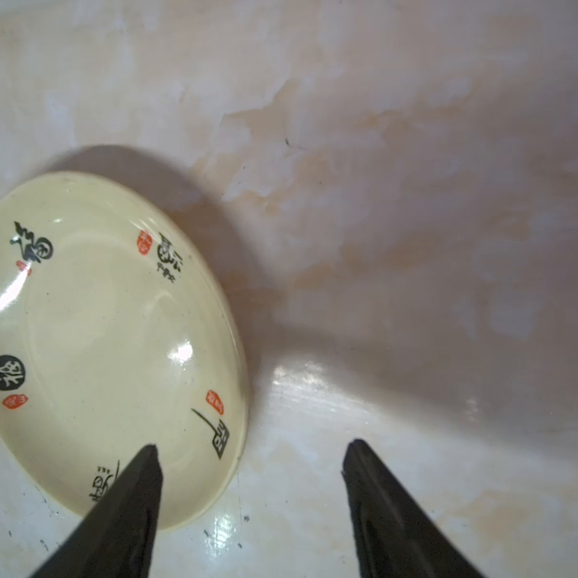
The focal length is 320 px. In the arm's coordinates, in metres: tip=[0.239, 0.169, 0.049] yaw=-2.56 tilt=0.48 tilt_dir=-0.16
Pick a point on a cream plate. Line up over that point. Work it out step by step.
Cream plate: at (109, 364)
Where the gripper would land: (285, 394)
Gap right in the image ≈ -0.087 m
Gap up in the image ≈ 0.001 m
Image right, in the arm's axes = (cos(yaw), sin(yaw)) = (cos(-2.56), sin(-2.56)) = (-0.836, -0.549)
Image up, in the arm's axes = (-sin(yaw), cos(yaw)) = (0.549, -0.836)
Move = gap right × image right + gap up × image up = -0.087 × (-0.836, -0.549) + 0.001 × (0.549, -0.836) = (0.073, 0.047) m
New position = tip + move = (0.239, 0.169) + (0.073, 0.047) = (0.312, 0.216) m
Distance to move = √(0.073² + 0.047²) = 0.087 m
Lined up already (within 0.02 m)? 0.087 ≥ 0.02, so no
